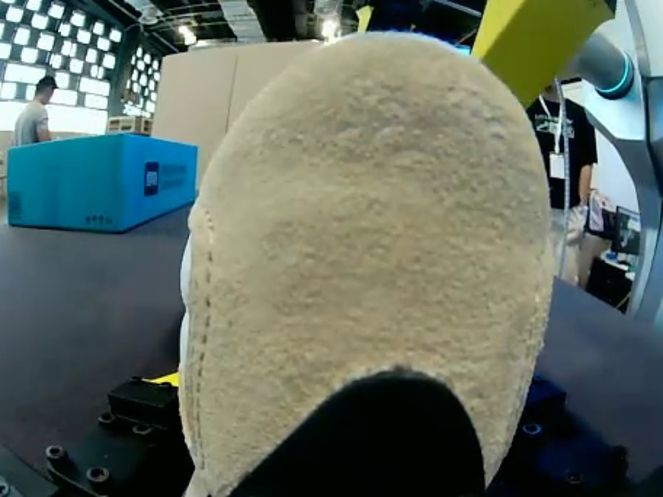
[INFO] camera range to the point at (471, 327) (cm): 4.9
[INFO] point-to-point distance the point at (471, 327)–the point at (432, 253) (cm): 1.5
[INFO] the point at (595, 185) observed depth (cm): 218.9
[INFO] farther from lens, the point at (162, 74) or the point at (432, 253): point at (162, 74)
